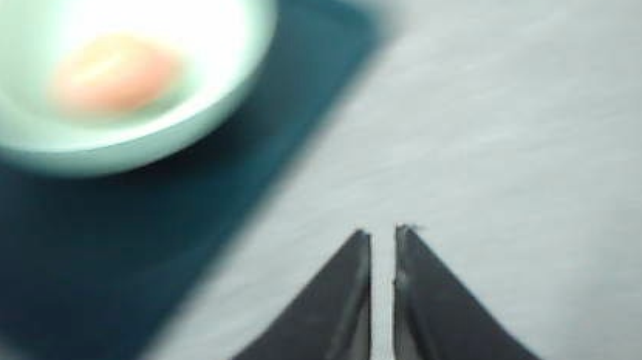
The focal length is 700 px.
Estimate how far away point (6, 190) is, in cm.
34.3
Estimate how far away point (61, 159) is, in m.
0.296
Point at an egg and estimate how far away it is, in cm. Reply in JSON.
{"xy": [118, 71], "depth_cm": 36.5}
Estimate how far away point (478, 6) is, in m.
0.472
